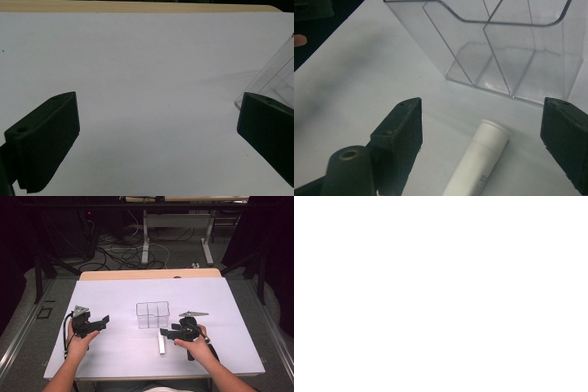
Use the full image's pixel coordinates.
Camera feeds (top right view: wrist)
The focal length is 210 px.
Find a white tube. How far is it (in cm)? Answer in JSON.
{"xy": [471, 177], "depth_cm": 14.8}
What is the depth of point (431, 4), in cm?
12.6
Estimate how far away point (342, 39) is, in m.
0.403
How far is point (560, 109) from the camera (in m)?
0.086
